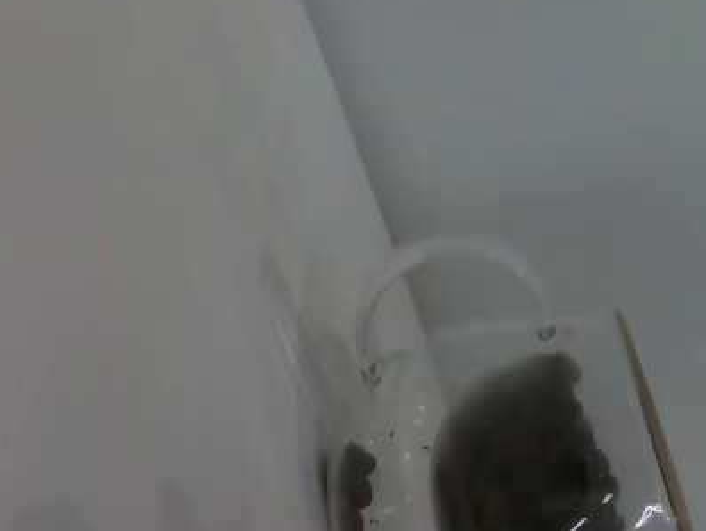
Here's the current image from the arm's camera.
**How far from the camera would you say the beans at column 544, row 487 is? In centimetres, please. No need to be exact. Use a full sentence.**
The range from the camera to the beans at column 544, row 487 is 24 cm.

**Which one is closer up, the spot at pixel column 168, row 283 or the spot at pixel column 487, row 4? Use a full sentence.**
Of the spot at pixel column 487, row 4 and the spot at pixel column 168, row 283, the one nearer the lens is the spot at pixel column 168, row 283.

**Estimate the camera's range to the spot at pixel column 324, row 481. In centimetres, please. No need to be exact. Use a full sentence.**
The depth of the spot at pixel column 324, row 481 is 27 cm.

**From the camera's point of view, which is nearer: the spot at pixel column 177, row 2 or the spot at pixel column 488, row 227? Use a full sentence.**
The nearer to the camera, of the spot at pixel column 177, row 2 and the spot at pixel column 488, row 227, is the spot at pixel column 177, row 2.

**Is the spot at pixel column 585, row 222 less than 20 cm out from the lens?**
No.

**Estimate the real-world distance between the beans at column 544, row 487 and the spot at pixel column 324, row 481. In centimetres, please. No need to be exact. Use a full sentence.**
Measured point to point, the beans at column 544, row 487 and the spot at pixel column 324, row 481 are 6 cm apart.

